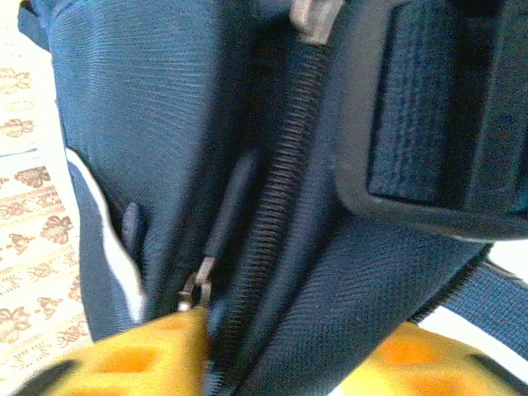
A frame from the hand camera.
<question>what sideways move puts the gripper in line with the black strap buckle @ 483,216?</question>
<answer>right 3.4 cm</answer>
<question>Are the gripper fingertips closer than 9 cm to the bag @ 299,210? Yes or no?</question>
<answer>yes</answer>
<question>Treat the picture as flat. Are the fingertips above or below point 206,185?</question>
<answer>below</answer>
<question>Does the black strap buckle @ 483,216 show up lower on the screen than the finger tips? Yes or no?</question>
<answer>no</answer>
